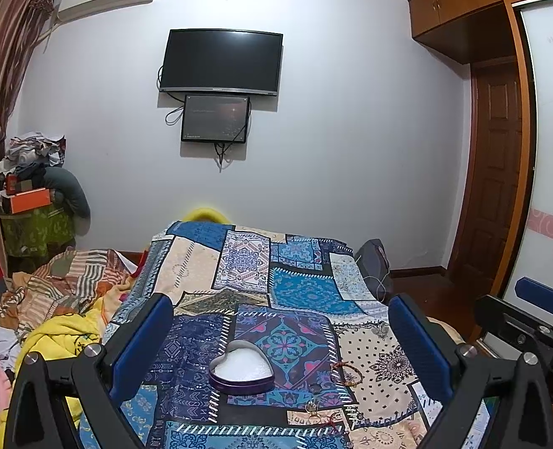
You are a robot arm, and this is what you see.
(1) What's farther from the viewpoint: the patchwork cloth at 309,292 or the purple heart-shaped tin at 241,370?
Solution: patchwork cloth
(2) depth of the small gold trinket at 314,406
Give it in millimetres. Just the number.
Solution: 310
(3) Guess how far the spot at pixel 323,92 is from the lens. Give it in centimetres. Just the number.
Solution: 150
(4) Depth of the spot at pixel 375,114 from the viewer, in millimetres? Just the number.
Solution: 1587
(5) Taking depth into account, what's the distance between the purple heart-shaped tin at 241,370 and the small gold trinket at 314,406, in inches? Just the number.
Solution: 5
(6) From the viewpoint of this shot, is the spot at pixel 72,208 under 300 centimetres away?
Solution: yes
